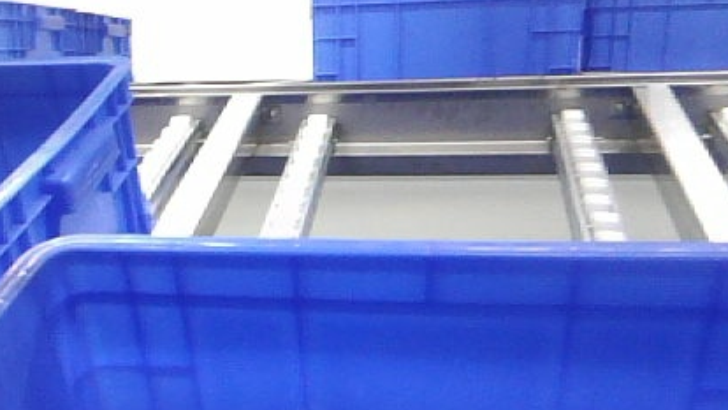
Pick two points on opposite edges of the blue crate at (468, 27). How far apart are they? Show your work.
Real size ≈ 41.9 cm
Opposite edges: (313, 33), (580, 23)
Size in pixels = √((580 − 313)² + (33 − 23)²) = 267 px
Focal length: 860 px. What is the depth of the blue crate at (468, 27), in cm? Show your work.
Depth = focal length × real size ÷ size in pixels = 860 × 41.9 ÷ 267 = 135.0 cm
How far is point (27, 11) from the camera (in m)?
1.582
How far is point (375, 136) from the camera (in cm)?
110.7
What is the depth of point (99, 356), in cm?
50.5
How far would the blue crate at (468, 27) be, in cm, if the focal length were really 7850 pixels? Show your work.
Depth = focal length × real size ÷ size in pixels = 7850 × 41.9 ÷ 267 = 1231.9 cm
